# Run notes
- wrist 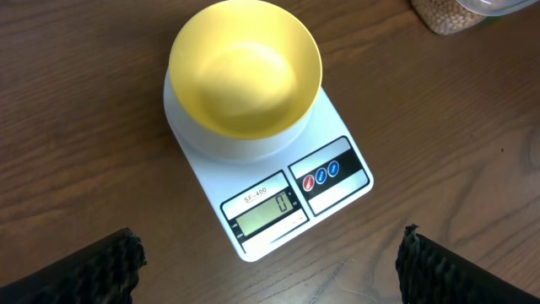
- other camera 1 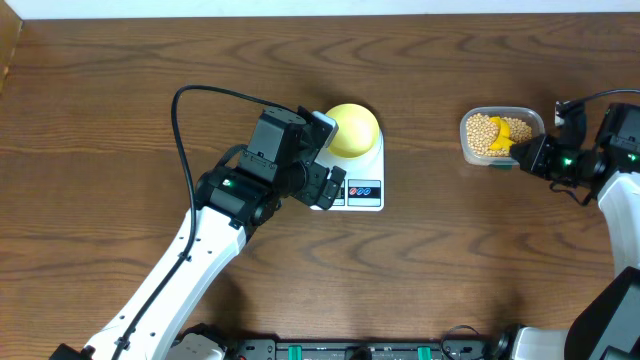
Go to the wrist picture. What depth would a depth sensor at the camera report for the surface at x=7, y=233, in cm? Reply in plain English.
Roughly 24.7cm from the viewpoint.
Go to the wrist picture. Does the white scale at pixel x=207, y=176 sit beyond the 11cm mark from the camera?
yep
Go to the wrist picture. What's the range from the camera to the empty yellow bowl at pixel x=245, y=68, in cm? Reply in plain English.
Its depth is about 25.4cm.
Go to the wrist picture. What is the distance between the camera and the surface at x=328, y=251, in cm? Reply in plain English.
27.1cm or so.
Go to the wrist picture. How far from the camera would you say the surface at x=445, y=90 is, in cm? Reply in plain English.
It's roughly 32.0cm from the lens.
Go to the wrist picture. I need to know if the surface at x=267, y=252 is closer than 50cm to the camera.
yep
